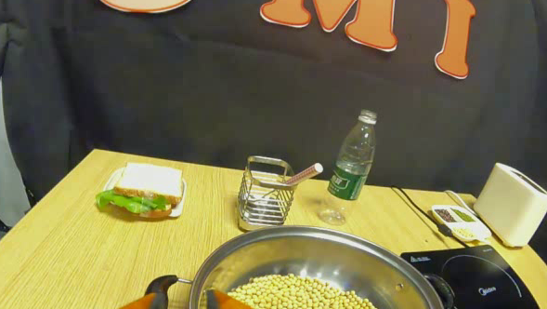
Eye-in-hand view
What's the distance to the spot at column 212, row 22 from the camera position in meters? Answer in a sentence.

The distance between the camera and the spot at column 212, row 22 comes out to 0.605 metres.

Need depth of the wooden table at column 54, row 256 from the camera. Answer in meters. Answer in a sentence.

Looking through the camera, the wooden table at column 54, row 256 is about 0.263 metres away.

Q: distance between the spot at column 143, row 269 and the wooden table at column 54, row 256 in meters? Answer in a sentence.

The actual distance between the spot at column 143, row 269 and the wooden table at column 54, row 256 is close to 0.113 metres.

